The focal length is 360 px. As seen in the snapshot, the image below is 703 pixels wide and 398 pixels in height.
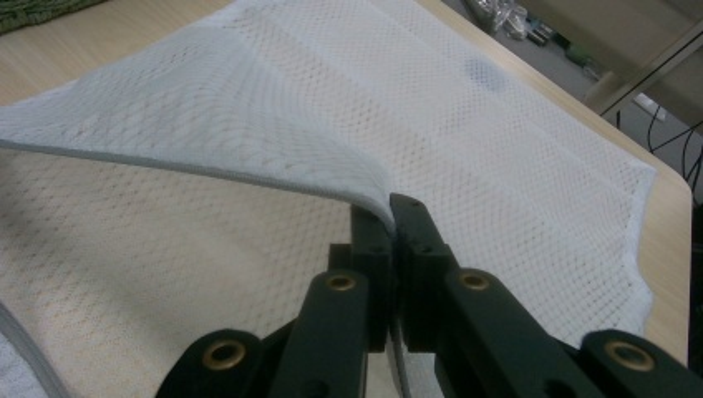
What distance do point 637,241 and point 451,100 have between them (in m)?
0.190

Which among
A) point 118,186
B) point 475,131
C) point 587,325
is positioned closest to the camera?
point 118,186

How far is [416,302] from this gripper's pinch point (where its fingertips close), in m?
0.038

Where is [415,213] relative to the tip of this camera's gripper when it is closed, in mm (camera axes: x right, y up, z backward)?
(9, 3, 14)

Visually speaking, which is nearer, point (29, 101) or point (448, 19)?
point (29, 101)

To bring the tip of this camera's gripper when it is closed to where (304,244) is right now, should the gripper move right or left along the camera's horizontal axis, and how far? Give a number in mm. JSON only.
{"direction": "left", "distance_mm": 35}

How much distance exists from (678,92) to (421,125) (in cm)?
142.7

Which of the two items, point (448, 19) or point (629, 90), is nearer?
point (448, 19)

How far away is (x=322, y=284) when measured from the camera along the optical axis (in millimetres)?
70

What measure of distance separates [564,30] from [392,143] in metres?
1.379

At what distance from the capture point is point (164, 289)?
0.172 metres

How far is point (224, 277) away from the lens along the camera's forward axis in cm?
18.3

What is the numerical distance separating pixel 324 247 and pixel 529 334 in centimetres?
15.9

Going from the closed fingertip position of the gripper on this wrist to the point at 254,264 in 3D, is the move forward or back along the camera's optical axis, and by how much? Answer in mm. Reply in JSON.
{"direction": "forward", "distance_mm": 79}

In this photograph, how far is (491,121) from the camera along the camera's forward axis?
317 millimetres

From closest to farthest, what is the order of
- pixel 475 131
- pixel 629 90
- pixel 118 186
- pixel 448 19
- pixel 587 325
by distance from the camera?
pixel 118 186
pixel 587 325
pixel 475 131
pixel 448 19
pixel 629 90

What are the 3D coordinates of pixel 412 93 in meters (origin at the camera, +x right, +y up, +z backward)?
(0.052, 0.089, -0.306)

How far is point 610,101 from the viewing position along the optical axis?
4.372 ft

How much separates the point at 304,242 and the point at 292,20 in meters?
0.204

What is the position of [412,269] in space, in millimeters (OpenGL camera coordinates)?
(13, -15, -78)

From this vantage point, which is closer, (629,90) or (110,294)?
(110,294)

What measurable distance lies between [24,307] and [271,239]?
0.357ft

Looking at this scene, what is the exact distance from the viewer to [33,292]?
15.6 cm

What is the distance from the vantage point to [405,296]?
3.19 inches

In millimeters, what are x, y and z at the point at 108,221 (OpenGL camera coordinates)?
(-121, -11, -179)

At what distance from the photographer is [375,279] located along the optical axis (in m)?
0.079

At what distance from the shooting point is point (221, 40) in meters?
0.266
